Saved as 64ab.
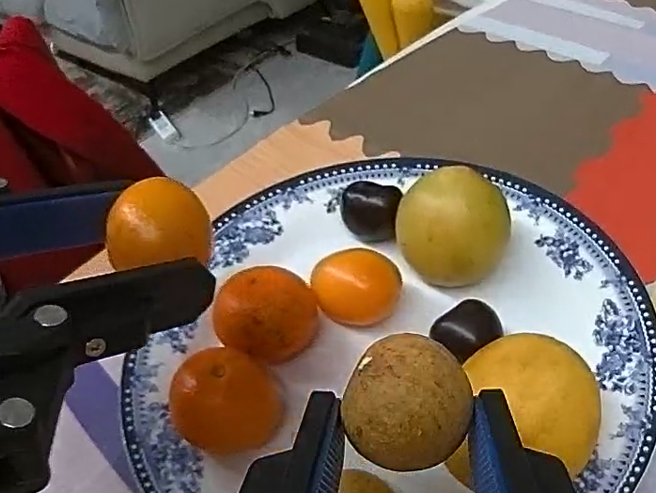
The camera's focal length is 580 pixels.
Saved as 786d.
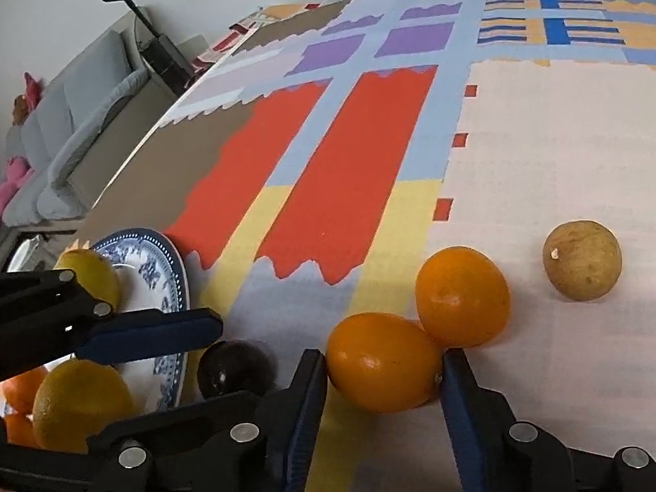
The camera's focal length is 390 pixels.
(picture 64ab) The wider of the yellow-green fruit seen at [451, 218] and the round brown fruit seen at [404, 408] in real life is the yellow-green fruit.
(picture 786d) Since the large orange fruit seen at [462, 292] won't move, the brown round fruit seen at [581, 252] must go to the left in the image to meet it.
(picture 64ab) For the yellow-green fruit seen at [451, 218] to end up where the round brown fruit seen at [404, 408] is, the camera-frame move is 19 mm left, 45 mm down and 120 mm back.
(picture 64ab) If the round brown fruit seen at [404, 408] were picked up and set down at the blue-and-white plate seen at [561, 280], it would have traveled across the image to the right.
